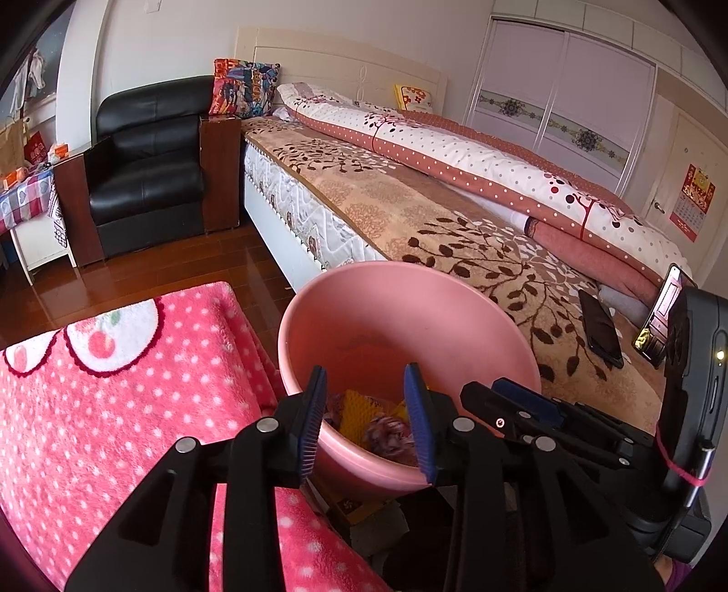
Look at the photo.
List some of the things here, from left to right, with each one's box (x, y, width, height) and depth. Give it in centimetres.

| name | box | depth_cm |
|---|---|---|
| colorful patterned pillow | [210, 59, 70, 59] | 109.4 |
| bed | [236, 29, 428, 403] | 58.7 |
| brown floral blanket | [243, 118, 421, 315] | 46.2 |
| pink plastic basin | [278, 262, 263, 239] | 32.6 |
| pink polka dot blanket | [278, 82, 411, 204] | 52.2 |
| yellow snack package | [339, 390, 44, 55] | 31.8 |
| yellow pillow | [394, 85, 39, 28] | 170.9 |

